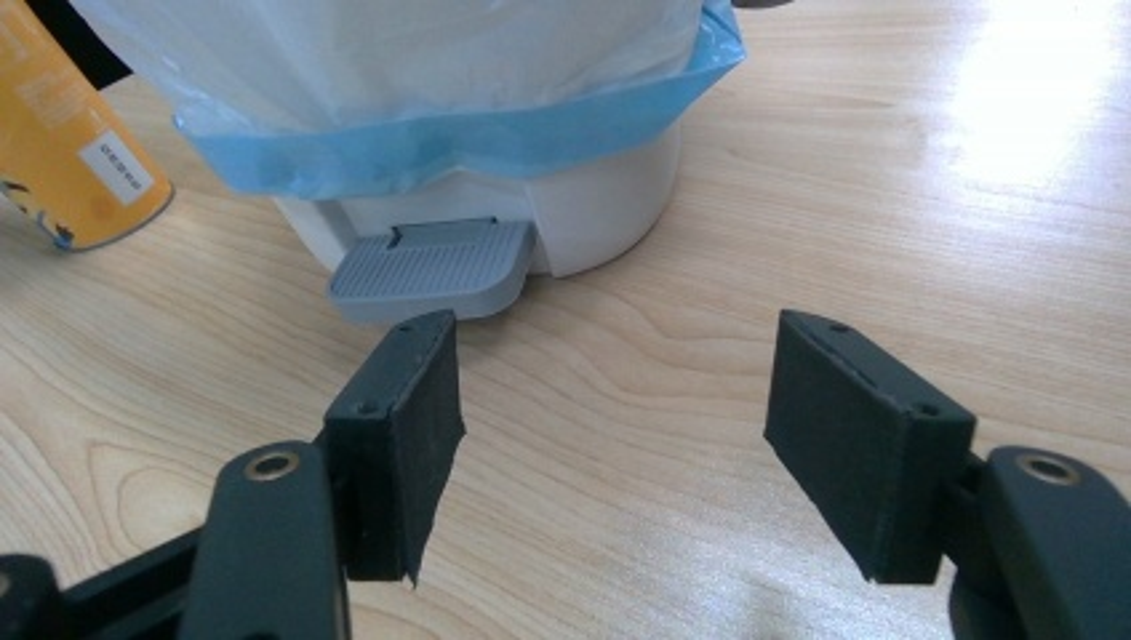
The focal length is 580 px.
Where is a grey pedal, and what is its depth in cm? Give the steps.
Location: (441, 265)
Endpoints: (333, 277), (527, 264)
Size in the image = sqrt((527 - 333)^2 + (277 - 264)^2) = 194 px
True size: about 6.8 cm
Distance = focal length * true size / size in the image = 580 * 6.8 / 194 = 20.3 cm
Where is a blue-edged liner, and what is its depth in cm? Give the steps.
Location: (380, 158)
Endpoints: (231, 184), (739, 60)
Size in the image = sqrt((739 - 231)^2 + (184 - 60)^2) = 523 px
True size: about 16.1 cm
Distance = focal length * true size / size in the image = 580 * 16.1 / 523 = 17.9 cm
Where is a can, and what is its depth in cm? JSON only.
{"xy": [84, 180], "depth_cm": 29.5}
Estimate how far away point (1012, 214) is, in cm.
19.6
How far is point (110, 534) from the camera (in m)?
0.179
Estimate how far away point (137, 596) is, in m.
0.062
